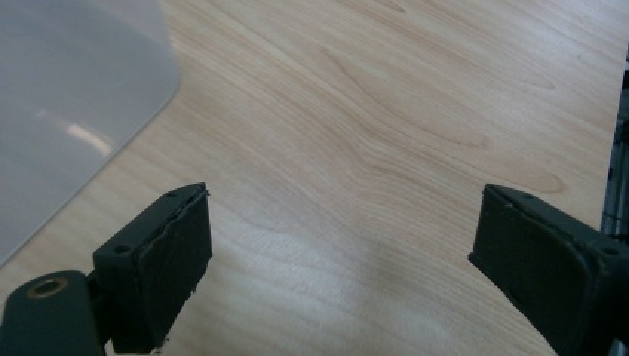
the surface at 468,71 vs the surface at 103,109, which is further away The surface at 468,71
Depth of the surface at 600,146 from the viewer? About 17.8 cm
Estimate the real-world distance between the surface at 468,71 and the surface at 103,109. About 19.0 cm
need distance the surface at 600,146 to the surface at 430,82 About 10.1 cm
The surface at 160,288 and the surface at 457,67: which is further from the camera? The surface at 457,67
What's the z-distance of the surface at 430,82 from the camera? About 17.8 cm
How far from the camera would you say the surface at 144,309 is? About 6.3 cm
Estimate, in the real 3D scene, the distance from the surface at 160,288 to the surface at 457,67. About 18.6 cm
